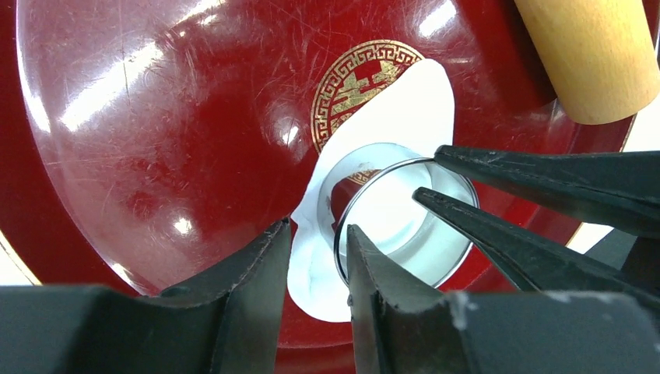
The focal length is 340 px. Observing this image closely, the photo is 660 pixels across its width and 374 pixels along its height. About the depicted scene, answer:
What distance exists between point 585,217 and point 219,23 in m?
0.15

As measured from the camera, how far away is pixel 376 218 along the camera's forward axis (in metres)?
0.18

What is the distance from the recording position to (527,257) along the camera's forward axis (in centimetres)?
9.6

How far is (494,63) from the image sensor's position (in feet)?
0.59

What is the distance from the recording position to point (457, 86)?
176mm

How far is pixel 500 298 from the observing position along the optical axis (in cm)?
3.3

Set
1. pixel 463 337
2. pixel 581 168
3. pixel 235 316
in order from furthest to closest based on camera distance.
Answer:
pixel 581 168, pixel 235 316, pixel 463 337

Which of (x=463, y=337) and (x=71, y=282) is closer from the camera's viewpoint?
(x=463, y=337)

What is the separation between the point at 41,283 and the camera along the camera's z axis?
0.398 ft

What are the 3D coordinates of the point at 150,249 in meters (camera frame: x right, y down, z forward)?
(-0.082, 0.027, 0.155)

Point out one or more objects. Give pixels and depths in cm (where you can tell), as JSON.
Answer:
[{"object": "metal ring", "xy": [456, 253]}, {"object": "wooden rolling pin", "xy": [584, 54], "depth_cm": 15.4}, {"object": "dough", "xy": [405, 100], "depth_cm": 16.7}, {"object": "red plate", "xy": [156, 117], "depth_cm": 13.6}]

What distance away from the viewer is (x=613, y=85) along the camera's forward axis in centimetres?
15.9

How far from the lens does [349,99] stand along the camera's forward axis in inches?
6.30

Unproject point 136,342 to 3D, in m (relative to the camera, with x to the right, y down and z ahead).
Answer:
(-0.023, 0.018, 0.040)

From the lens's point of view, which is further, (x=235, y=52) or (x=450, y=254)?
(x=450, y=254)

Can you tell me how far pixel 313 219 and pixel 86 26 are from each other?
0.398ft

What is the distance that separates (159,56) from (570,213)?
6.30 inches

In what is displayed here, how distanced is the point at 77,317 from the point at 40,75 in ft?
0.42
